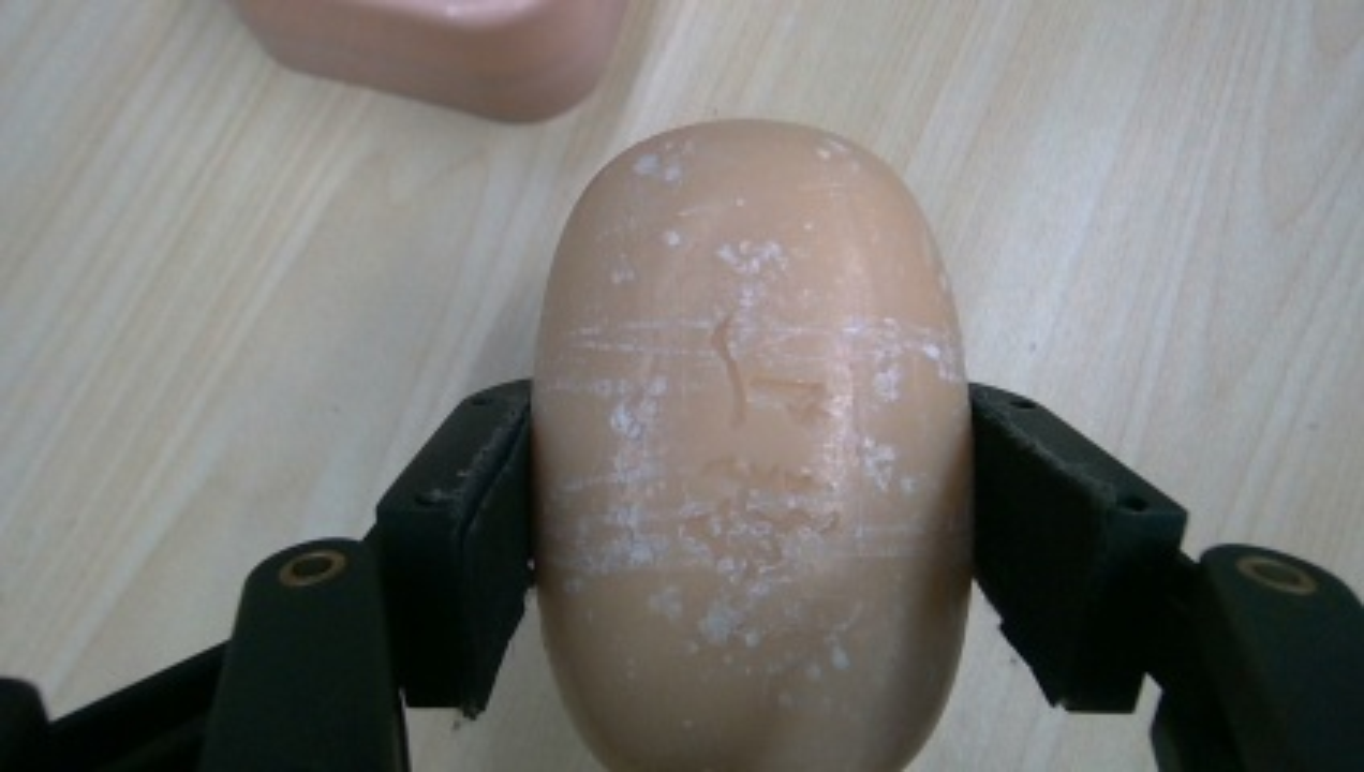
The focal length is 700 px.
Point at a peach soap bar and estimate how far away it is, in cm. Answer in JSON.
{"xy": [751, 419], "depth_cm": 7.3}
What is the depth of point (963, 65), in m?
0.159
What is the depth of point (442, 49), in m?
0.135
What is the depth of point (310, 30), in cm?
14.2
